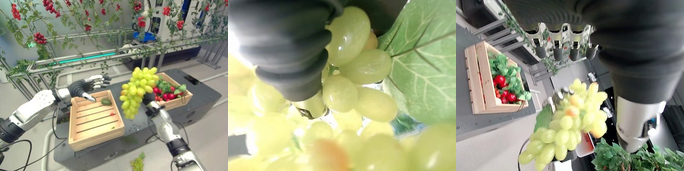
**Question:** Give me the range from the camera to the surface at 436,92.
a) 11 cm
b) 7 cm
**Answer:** b)

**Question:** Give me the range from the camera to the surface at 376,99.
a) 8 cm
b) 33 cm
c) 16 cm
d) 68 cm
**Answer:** a)

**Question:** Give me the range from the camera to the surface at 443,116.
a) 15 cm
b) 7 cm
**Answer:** b)

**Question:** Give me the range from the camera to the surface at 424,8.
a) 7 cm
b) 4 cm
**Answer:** a)

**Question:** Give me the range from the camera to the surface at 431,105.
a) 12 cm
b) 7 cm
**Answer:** b)

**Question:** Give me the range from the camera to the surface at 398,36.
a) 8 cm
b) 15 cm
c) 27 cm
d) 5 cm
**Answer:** a)

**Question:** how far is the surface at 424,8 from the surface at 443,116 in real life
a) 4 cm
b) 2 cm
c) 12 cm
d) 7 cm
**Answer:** d)

